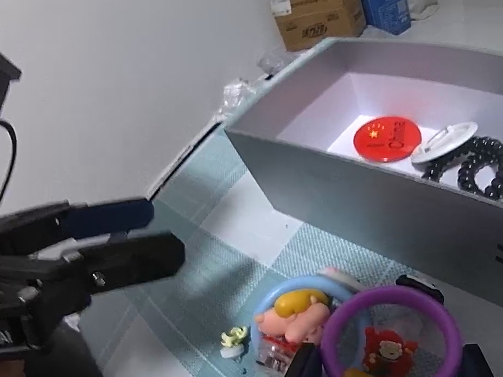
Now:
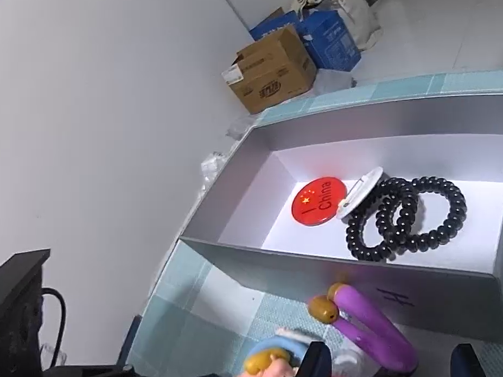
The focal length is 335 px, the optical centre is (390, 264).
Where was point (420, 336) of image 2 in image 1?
[494, 312]
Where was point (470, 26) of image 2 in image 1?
out of view
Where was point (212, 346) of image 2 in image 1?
[222, 270]
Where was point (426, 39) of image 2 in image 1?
[480, 27]
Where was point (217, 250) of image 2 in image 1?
[271, 151]
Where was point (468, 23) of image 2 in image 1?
out of view
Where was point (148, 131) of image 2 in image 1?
[180, 41]
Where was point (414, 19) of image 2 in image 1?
[473, 5]
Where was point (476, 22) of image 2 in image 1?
out of view
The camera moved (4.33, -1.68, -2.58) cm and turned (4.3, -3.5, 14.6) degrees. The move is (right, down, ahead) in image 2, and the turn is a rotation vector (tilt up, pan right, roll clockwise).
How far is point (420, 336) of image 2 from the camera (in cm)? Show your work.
Match in image 1: (494, 312)
Lens distortion: small
Corrected for the turn = (494, 312) rotated by (-4.3, 3.5, -14.6) degrees = (530, 308)
Disparity in x = 530 − 420 = 110 px
Pixels from centre = 530 − 390 = 140 px
Depth = (focal length × move right − pixels from centre × move ahead) / disparity = (335 × 4.33 − 140 × (-2.58)) / 110 = (1450.55 − (-361.2)) / 110 = 1811.75 / 110 = 16.5 cm
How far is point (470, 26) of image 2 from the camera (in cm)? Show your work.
Match in image 1: out of view, so can't triangulate
Depth ≈ 116.5 cm
